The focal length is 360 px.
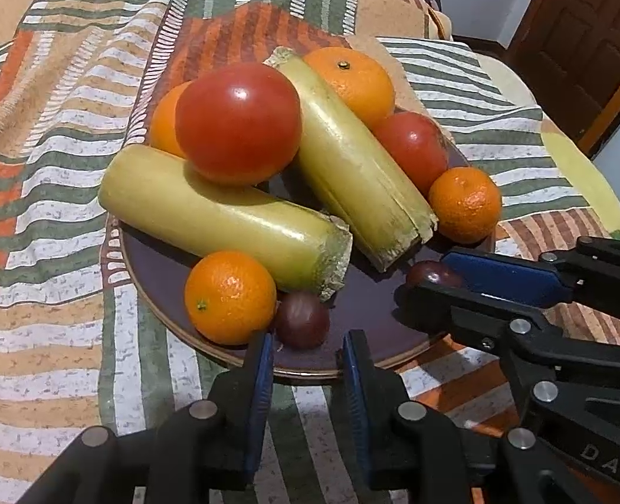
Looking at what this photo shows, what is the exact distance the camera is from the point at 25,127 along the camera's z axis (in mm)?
198

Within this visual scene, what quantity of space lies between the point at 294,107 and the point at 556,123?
82.98 inches

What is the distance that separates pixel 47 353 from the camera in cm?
12.5

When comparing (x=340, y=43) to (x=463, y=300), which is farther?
(x=340, y=43)

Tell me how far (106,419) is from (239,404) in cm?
7.5

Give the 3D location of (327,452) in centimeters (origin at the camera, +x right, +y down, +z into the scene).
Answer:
(0.6, 7.7, 12.4)

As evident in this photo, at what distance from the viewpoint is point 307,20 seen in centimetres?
32.8

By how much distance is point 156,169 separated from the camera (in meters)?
0.140

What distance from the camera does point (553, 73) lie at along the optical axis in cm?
147.9

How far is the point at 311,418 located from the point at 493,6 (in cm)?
224.0

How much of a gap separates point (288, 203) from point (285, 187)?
18mm

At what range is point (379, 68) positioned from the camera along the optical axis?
0.189 meters

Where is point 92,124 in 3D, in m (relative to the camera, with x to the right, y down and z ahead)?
(-0.143, -0.084, 0.198)

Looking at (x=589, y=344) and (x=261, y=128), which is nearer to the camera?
(x=589, y=344)

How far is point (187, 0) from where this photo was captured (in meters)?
0.297

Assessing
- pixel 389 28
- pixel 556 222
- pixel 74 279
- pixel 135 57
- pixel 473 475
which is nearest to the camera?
pixel 473 475

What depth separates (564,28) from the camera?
4.232ft

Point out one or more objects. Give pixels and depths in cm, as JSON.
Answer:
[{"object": "striped patchwork cloth", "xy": [16, 199], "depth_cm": 17.0}, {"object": "medium orange", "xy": [465, 204], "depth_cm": 15.4}, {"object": "large orange", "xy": [352, 84], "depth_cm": 17.7}, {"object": "brown plate", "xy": [373, 306], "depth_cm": 15.8}, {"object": "smaller tomato", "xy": [414, 149], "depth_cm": 16.6}, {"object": "large tomato", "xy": [238, 123], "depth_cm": 11.2}]
